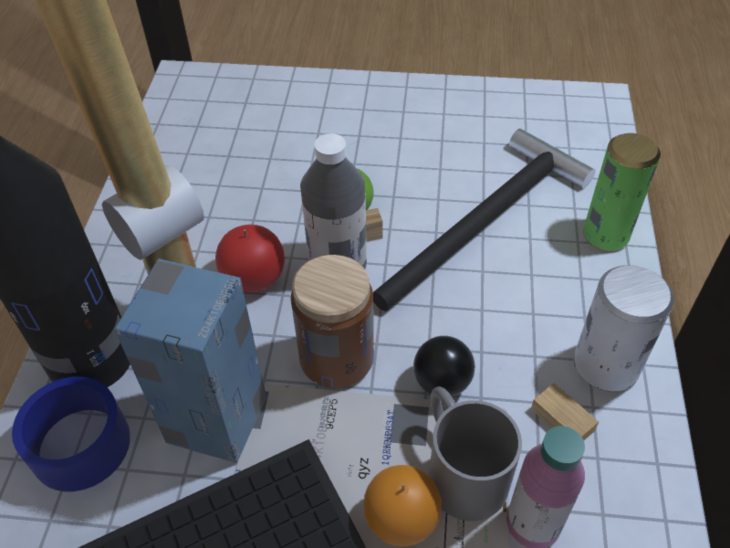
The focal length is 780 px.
- the jar at (333, 321) distance from viewpoint (meters): 0.68
- distance from camera to the can at (622, 327) (meters): 0.68
- the mug at (473, 452) distance from viewpoint (meters): 0.72
- camera-to-ball at (444, 364) distance (meters): 0.72
- farther object (the spot at (652, 34) | the spot at (115, 354)): spot at (652, 34)
- the spot at (411, 491) observed depth (meters): 0.64
- sensor-to-spot at (439, 353) distance (meters): 0.72
